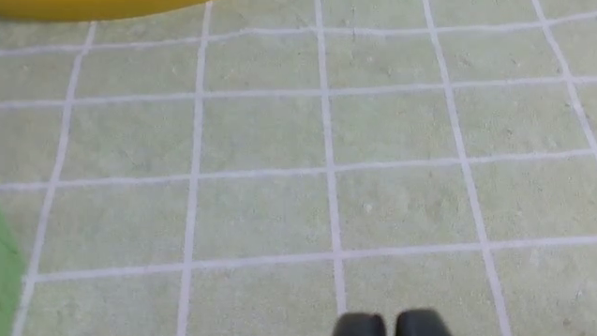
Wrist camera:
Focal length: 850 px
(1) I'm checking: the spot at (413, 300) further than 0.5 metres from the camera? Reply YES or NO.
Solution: NO.
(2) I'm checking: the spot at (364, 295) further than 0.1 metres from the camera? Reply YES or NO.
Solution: YES.
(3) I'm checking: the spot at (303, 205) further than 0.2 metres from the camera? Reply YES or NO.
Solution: YES.
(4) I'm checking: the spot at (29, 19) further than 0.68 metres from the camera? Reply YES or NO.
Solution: NO.
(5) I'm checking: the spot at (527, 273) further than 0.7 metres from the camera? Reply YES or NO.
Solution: NO.
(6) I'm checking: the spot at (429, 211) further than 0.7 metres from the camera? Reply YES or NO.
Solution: NO.
